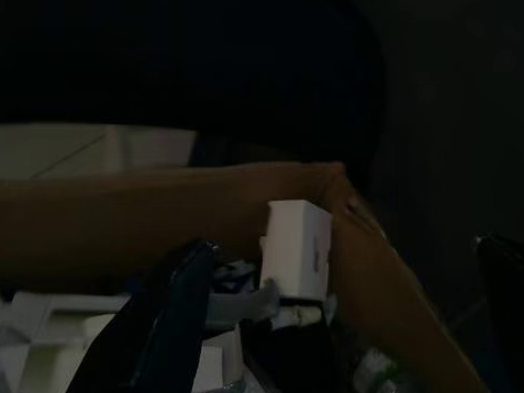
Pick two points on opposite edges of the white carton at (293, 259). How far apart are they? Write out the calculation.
Real size: about 8.4 cm
Endpoints: (291, 299), (298, 200)
Apparent size = sqrt((298 - 291)^2 + (299 - 200)^2) = 99 px
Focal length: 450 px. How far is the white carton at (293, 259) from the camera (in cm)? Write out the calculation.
Depth = focal length * real size / apparent size = 450 * 8.4 / 99 = 38.2 cm
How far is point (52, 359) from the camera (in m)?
0.280
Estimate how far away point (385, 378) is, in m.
0.368
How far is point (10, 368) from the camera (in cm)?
26.7
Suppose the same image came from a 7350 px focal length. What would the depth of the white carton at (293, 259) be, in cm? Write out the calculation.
Depth = focal length * real size / apparent size = 7350 * 8.4 / 99 = 623.6 cm
